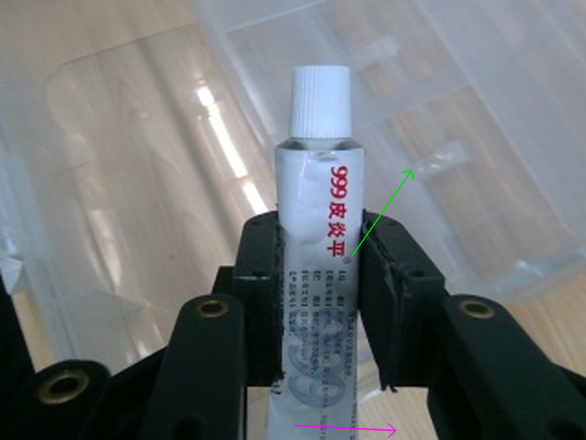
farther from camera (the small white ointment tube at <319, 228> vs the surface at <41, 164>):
The surface at <41, 164>
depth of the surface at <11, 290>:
210mm
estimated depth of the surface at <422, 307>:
75mm
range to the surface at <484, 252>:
316mm
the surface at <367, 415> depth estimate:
273mm
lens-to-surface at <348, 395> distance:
101mm
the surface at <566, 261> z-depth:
323mm
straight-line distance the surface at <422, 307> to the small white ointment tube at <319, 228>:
30mm
